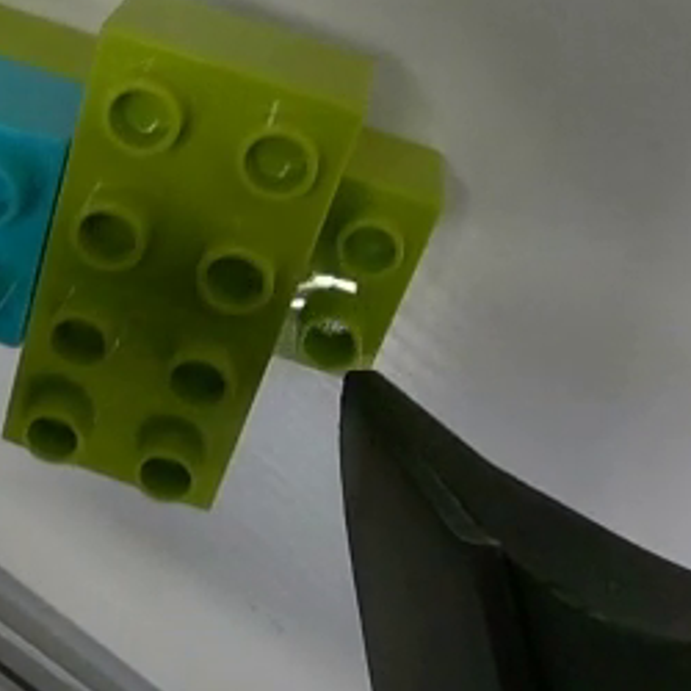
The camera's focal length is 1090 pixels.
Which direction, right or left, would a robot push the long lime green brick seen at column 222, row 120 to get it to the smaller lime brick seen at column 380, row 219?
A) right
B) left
A) right
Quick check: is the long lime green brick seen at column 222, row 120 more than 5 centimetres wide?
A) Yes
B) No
B) No
